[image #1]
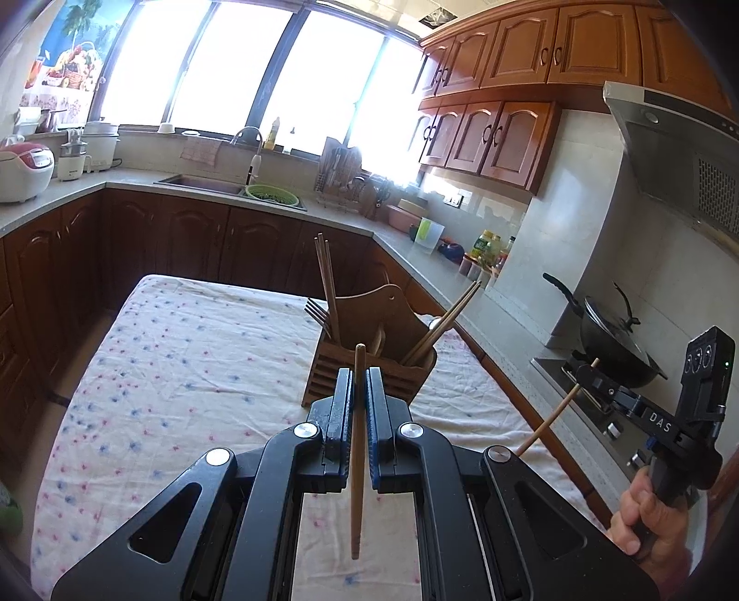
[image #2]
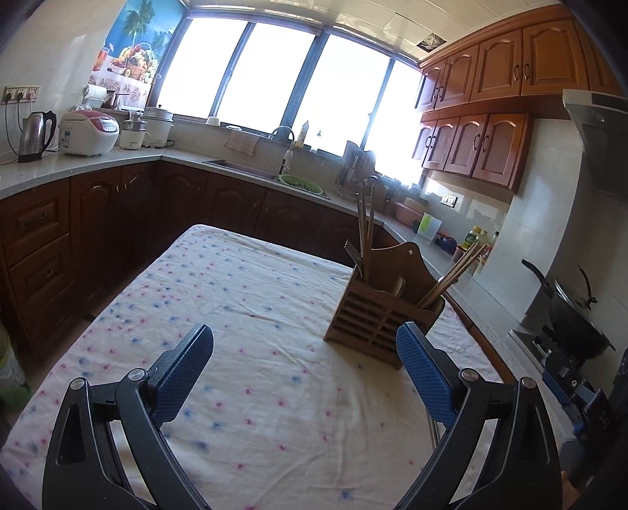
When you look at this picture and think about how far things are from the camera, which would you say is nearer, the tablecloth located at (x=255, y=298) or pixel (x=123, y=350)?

Pixel (x=123, y=350)

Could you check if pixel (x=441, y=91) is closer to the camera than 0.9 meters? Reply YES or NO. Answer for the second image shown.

NO

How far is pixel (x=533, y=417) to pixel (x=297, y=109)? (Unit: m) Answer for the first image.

About 2.07 meters

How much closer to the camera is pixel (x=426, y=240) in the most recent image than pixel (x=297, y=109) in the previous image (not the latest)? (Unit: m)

0.21 meters

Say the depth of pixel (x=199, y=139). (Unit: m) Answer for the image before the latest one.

About 1.35 meters

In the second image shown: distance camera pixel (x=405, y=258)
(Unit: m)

About 0.36 meters

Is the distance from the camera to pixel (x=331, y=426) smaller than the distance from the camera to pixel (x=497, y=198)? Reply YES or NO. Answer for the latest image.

YES

